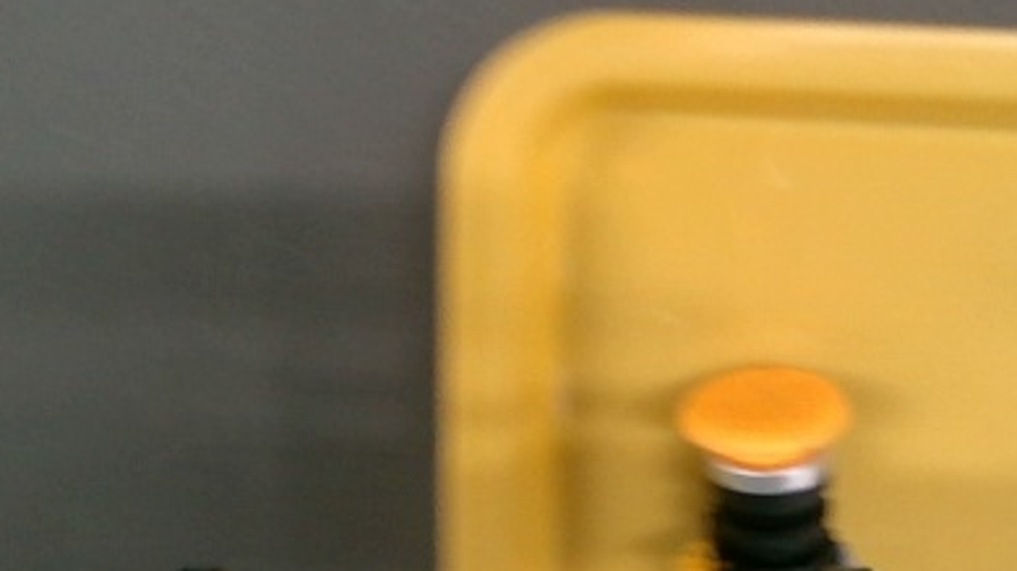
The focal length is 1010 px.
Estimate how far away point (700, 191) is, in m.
0.249
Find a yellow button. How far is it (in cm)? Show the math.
Location: (754, 415)
Endpoints: (676, 418), (848, 418)
Apparent size = 848 - 676 = 172 px
Actual size ≈ 3.9 cm
Depth = focal length * actual size / apparent size = 1010 * 3.9 / 172 = 22.9 cm
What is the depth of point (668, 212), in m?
0.251
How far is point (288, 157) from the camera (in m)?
0.256
